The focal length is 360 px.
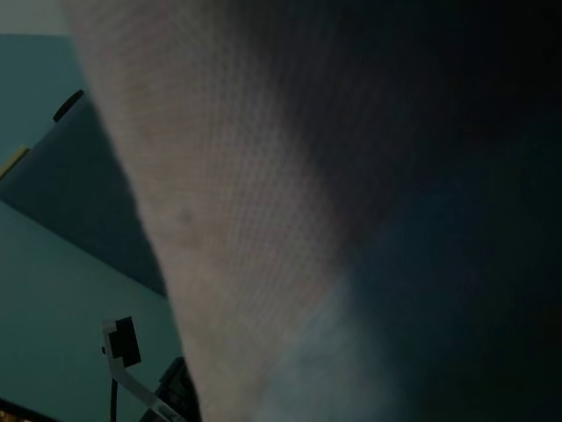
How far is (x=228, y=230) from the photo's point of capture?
0.226ft

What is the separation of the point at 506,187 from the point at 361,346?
0.038 m

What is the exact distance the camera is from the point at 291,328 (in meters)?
0.070

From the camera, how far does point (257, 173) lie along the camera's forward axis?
6.2 centimetres

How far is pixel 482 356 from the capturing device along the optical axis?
0.200 feet

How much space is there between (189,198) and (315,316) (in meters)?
0.033

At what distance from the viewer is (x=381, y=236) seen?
6.2 cm

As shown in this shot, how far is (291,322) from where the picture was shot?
69 millimetres

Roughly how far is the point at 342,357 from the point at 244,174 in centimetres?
3.8

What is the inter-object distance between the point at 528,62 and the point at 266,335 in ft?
0.219

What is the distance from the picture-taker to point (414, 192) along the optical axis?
0.197 ft

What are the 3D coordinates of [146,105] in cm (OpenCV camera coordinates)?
(-2.4, -1.8, 6.4)

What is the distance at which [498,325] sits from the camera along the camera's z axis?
6.1 cm

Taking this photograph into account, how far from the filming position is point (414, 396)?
0.201 ft

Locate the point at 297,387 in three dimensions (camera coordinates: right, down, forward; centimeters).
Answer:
(0.3, 3.9, 7.6)

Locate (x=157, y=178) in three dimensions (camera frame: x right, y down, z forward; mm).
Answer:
(-25, -6, 72)
